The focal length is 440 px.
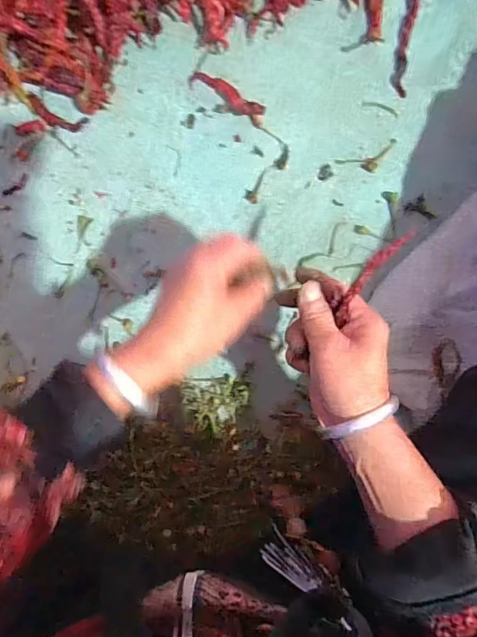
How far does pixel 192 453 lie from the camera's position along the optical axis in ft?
1.45

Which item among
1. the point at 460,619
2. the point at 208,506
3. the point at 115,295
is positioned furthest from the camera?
the point at 115,295

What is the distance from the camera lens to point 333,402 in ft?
0.99

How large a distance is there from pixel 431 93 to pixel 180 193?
0.880ft

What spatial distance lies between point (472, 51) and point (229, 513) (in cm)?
51.5

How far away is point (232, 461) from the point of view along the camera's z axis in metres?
0.44

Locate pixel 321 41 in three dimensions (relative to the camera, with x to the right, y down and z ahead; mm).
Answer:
(84, -284, 478)

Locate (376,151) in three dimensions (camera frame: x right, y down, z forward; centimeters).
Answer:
(13.8, -16.8, 46.9)

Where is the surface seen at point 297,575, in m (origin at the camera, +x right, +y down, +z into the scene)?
(0.045, 0.200, 0.339)

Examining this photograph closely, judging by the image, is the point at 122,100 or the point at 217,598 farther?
the point at 122,100

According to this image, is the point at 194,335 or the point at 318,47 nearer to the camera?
the point at 194,335

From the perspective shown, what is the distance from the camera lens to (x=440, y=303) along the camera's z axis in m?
0.43

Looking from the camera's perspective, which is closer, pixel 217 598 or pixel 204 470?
pixel 217 598

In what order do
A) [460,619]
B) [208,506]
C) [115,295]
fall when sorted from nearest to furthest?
[460,619], [208,506], [115,295]

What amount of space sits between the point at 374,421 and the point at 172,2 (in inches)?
18.48

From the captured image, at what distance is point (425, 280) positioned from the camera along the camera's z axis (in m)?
0.44

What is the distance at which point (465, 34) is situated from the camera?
1.551 feet

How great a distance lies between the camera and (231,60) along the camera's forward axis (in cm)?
48.1

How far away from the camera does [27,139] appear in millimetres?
494

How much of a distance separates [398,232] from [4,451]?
15.84 inches

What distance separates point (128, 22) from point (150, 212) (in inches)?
7.69

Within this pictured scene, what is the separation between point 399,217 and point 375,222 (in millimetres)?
23

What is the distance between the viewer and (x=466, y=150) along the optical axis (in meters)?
0.46
